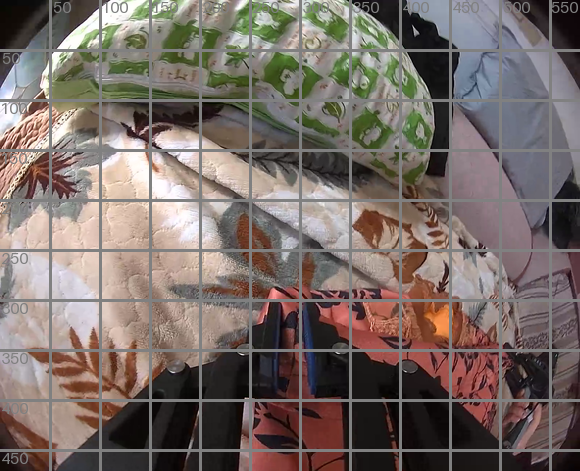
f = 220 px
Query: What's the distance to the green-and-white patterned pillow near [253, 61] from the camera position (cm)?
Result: 13.1 centimeters.
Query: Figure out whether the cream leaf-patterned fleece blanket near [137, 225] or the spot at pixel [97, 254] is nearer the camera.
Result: The spot at pixel [97, 254].
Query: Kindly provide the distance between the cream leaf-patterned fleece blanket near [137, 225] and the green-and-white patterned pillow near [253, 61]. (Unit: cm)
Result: 15.7 centimeters.
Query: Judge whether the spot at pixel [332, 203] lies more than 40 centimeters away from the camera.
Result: Nope.
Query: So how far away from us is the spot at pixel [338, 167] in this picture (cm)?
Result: 26.1 centimeters.
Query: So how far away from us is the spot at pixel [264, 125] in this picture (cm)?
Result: 21.4 centimeters.
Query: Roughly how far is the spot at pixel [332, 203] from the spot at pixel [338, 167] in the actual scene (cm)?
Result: 7.3 centimeters.
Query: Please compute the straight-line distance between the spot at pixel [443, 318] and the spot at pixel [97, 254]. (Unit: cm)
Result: 36.7 centimeters.
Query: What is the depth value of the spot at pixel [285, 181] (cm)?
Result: 20.1 centimeters.
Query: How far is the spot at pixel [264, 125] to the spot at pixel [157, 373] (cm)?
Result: 24.4 centimeters.
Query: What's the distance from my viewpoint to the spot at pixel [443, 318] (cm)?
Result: 23.2 centimeters.
